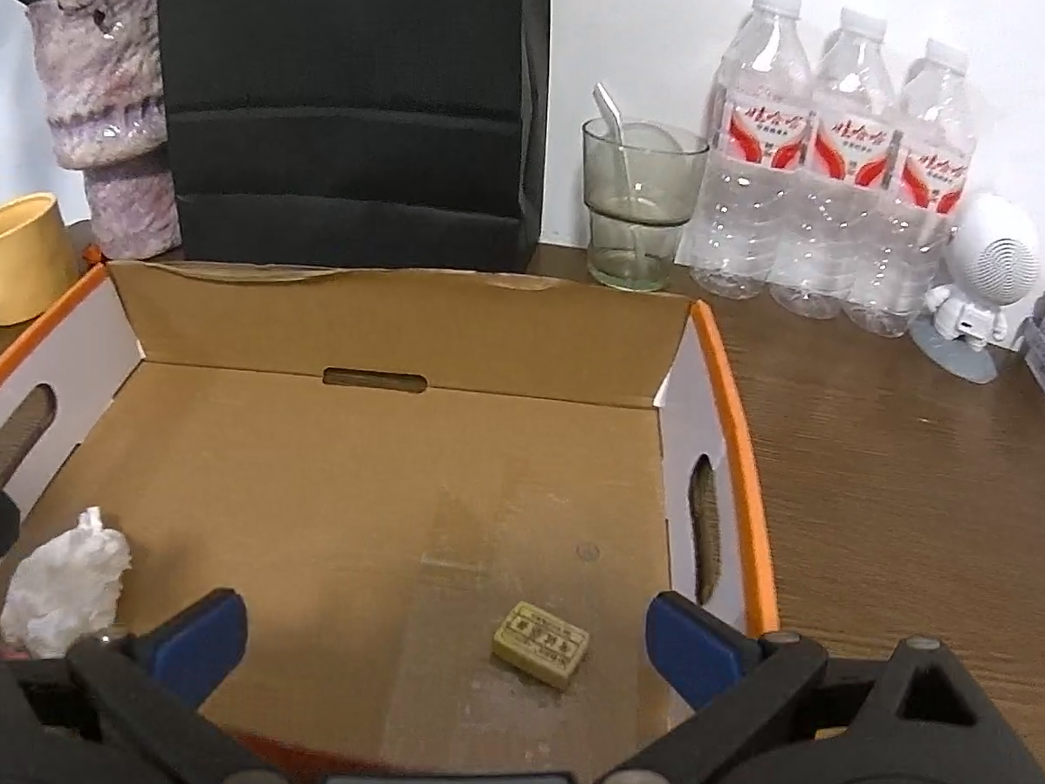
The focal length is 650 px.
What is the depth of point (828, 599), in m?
0.247
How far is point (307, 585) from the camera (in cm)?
26.0
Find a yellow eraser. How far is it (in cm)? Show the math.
Position in the image: (532, 639)
Endpoints: (525, 672), (553, 615)
Size in the image = √((553 - 525)² + (672 - 615)²) = 64 px
Real size ≈ 2.3 cm
Distance = focal length · real size / size in the image = 650 · 2.3 / 64 = 23.4 cm
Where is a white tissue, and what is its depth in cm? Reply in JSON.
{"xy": [65, 588], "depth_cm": 22.0}
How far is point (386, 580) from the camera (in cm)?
26.1
